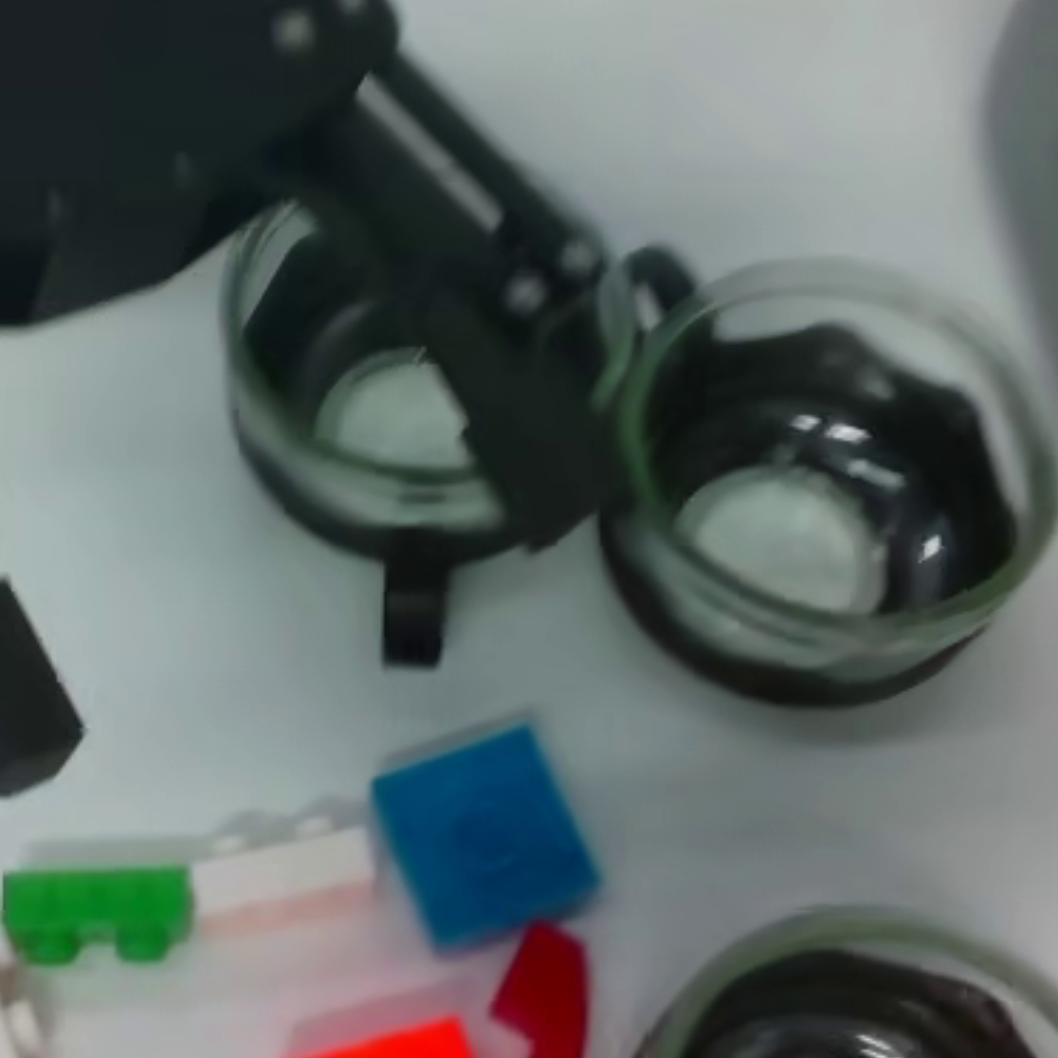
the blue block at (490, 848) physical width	3.1 cm
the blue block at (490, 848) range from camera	30.3 cm
